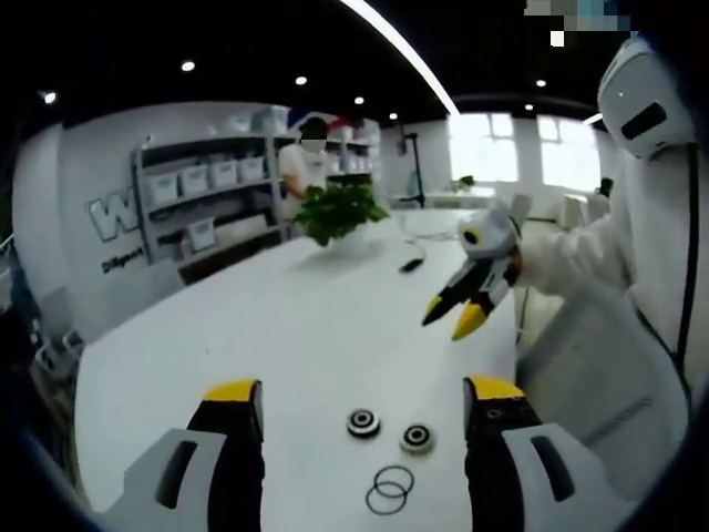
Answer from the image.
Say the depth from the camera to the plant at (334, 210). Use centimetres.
81.9
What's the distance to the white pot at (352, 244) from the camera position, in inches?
36.1
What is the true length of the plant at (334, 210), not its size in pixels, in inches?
11.1
